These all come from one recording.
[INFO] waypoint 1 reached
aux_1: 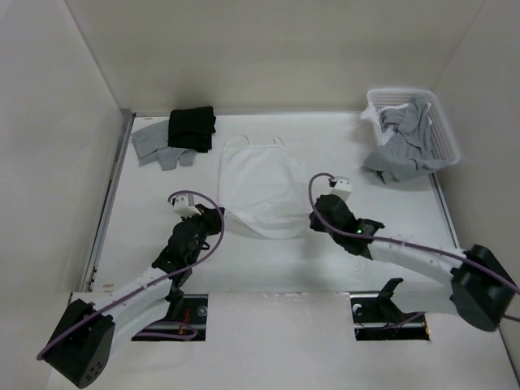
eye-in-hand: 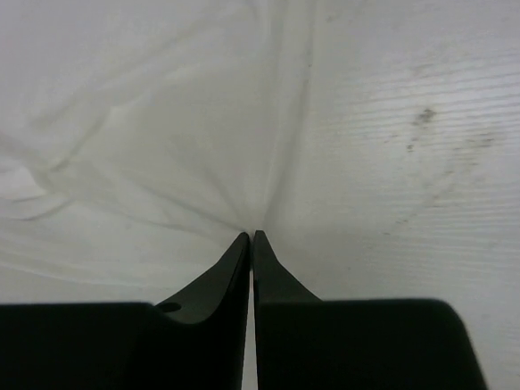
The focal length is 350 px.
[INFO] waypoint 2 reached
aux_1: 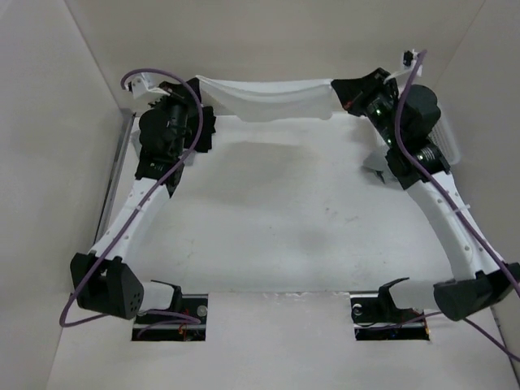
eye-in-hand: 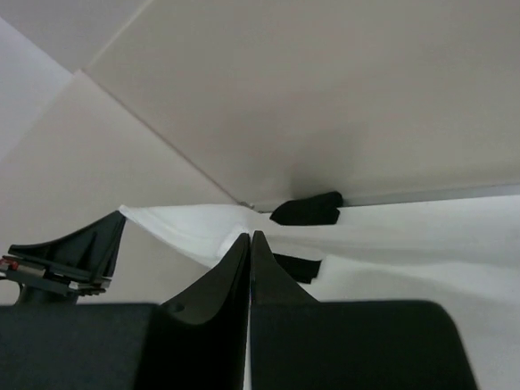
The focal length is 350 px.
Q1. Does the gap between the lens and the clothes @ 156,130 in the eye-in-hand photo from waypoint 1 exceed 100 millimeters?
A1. Yes.

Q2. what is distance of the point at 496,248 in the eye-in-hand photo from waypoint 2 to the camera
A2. 522 millimeters.

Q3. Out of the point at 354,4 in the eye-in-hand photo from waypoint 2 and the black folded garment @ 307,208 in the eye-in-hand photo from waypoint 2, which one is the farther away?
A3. The black folded garment @ 307,208 in the eye-in-hand photo from waypoint 2.

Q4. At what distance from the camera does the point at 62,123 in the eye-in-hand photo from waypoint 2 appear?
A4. 756 millimeters.

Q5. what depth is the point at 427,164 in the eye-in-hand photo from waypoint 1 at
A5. 188 millimeters.

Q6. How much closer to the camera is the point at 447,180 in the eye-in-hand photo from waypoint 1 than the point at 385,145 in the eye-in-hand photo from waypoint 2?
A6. 407 millimeters.

